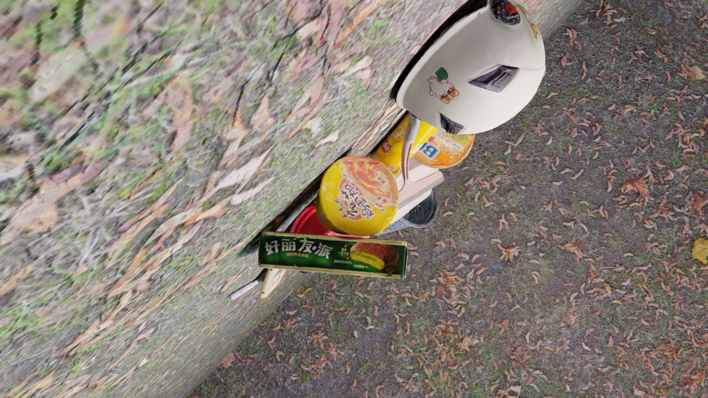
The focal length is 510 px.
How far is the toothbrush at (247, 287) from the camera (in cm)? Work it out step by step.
Opposite edges: (230, 299), (264, 275)
True size across the line of sight ≈ 9.9 cm
Size in pixels = √((264 - 230)² + (299 - 275)²) = 42 px
Depth = focal length · true size / size in pixels = 510 · 9.9 / 42 = 120.2 cm
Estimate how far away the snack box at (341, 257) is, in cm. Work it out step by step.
Opposite edges: (258, 249), (406, 259)
True size across the line of sight ≈ 25.1 cm
Size in pixels = √((406 - 258)² + (259 - 249)²) = 148 px
Depth = focal length · true size / size in pixels = 510 · 25.1 / 148 = 86.5 cm
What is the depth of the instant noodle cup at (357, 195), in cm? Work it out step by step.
Opposite edges: (316, 198), (398, 198)
True size across the line of sight ≈ 14.4 cm
Size in pixels = 398 - 316 = 82 px
Depth = focal length · true size / size in pixels = 510 · 14.4 / 82 = 89.6 cm
